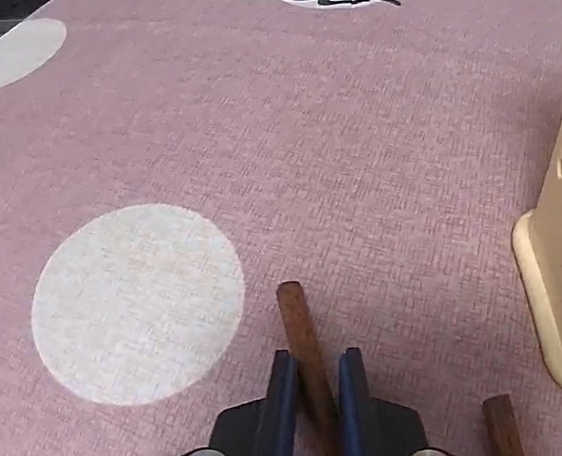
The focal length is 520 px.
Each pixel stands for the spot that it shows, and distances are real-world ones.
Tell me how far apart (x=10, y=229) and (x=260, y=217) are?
0.095 metres

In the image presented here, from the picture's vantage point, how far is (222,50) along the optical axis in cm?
22.5

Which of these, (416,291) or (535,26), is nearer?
(416,291)

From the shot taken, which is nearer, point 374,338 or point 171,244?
point 374,338

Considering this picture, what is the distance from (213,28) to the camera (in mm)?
238

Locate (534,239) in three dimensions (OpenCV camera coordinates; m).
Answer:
(0.074, 0.003, 0.136)

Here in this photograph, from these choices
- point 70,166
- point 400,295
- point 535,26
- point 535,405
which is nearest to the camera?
point 535,405

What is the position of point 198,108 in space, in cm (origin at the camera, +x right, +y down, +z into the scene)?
(-3.3, -4.8, 20.0)

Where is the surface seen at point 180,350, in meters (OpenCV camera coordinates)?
(-0.028, 0.034, 0.137)

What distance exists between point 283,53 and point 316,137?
0.191 feet

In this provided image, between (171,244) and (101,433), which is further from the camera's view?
(171,244)

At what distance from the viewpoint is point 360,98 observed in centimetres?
19.4

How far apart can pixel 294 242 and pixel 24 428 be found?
0.099 metres

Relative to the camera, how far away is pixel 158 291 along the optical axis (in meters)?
0.150

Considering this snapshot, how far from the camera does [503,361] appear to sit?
0.124m

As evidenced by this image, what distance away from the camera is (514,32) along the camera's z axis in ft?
0.715

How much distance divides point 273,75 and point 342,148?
2.10 inches

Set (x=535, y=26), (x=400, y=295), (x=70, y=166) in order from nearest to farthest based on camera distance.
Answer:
(x=400, y=295) < (x=70, y=166) < (x=535, y=26)

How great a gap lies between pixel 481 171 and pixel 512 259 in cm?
3.6

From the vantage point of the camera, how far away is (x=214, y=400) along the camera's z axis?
127 mm

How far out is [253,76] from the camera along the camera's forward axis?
0.210 meters

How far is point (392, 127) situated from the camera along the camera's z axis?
18.2 centimetres

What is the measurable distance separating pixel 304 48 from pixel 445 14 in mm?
76
